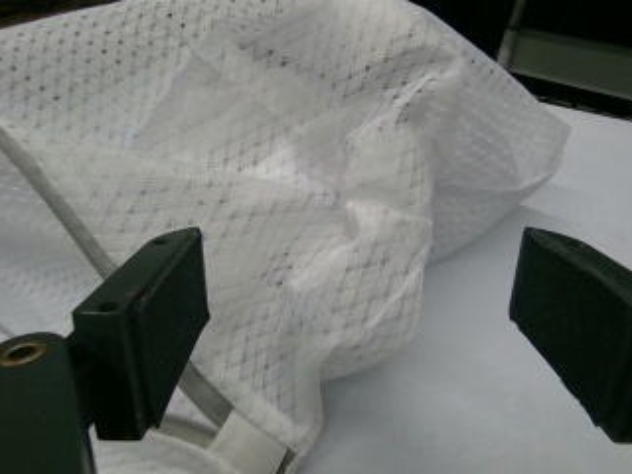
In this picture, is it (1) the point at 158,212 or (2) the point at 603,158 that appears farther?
(2) the point at 603,158

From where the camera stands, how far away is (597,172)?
302mm

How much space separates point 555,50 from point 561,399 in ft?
5.016

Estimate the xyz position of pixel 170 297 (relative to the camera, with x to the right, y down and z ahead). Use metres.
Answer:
(-0.027, 0.011, 0.081)

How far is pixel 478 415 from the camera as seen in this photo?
0.171 m

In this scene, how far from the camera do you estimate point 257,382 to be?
17.0 cm

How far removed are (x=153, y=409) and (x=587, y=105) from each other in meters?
1.707

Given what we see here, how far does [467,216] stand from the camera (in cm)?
22.0

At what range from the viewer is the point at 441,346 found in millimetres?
194

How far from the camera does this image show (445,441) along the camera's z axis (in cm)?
16.4

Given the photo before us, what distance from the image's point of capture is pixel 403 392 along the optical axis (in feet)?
0.586

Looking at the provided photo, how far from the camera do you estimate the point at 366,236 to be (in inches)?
6.19

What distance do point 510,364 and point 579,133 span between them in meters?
0.245

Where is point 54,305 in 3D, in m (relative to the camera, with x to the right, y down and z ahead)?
(-0.123, 0.032, 0.202)

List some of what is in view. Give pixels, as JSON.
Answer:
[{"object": "bag", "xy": [279, 198]}]

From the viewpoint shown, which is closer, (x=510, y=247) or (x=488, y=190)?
(x=488, y=190)

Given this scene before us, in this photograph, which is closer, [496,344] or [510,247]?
[496,344]

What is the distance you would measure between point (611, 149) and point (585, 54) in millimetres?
1289
